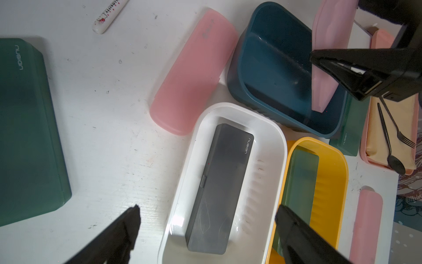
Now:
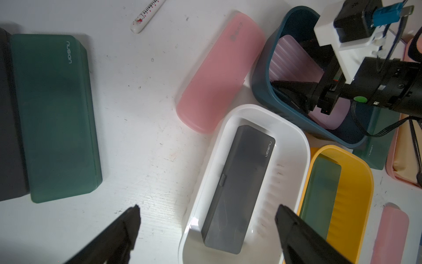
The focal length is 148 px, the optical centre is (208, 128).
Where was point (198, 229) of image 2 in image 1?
[182, 234]
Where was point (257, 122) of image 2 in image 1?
[234, 119]
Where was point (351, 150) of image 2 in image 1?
[327, 140]
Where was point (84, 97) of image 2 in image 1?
[42, 106]
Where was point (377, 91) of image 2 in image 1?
moved
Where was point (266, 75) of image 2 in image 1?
[238, 72]
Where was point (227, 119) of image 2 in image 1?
[201, 118]
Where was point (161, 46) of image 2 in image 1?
[129, 47]
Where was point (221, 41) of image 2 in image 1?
[193, 40]
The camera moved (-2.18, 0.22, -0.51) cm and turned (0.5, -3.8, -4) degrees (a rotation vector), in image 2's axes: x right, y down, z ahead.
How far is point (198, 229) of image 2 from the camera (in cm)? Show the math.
Match in image 1: (182, 234)
Lens distortion: small, but non-square pixels can throw off triangulation
Depth ≈ 25.5 cm
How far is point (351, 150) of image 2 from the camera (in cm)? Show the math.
Match in image 1: (327, 140)
Lens distortion: small
Corrected for the turn = (327, 140) rotated by (-0.5, 3.8, 4) degrees = (343, 151)
Disparity in x = 343 − 351 = -8 px, too small to triangulate
Depth ≈ 36.2 cm
